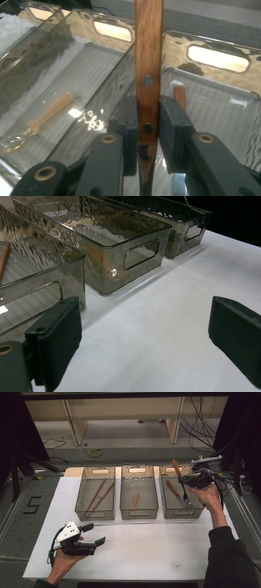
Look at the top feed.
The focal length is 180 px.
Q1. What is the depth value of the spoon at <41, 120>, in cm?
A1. 28.2 centimeters

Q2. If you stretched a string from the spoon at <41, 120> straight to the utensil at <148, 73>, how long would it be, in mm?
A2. 253 millimeters

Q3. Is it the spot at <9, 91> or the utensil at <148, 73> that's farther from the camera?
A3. the spot at <9, 91>

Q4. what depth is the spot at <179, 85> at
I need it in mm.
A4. 294 millimeters

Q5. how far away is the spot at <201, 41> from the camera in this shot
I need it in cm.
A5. 24.4 centimeters

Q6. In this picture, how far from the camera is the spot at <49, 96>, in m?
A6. 0.319 meters

